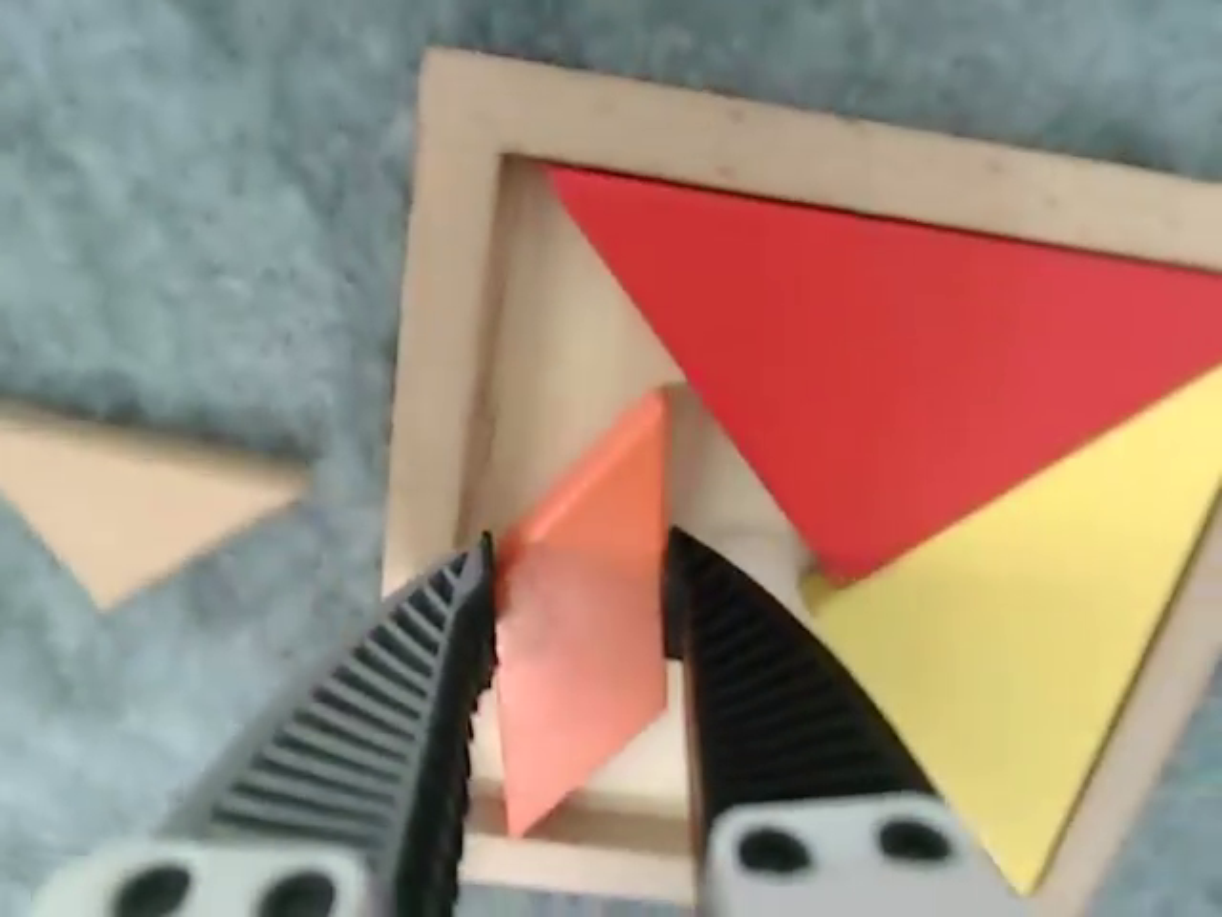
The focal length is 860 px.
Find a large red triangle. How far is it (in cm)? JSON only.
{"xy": [900, 365], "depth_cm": 11.4}
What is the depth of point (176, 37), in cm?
10.4
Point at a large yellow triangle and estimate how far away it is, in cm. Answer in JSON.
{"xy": [1030, 650], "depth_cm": 13.1}
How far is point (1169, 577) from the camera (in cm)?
12.6
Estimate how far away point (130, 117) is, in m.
0.11
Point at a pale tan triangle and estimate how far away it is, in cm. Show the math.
Position in the image: (117, 507)
Edge pixels: (119, 599), (155, 437)
Size in the image = sqrt((155 - 119)^2 + (599 - 437)^2) = 166 px
Real size: about 2.4 cm
Distance = focal length * real size / size in the image = 860 * 2.4 / 166 = 12.4 cm
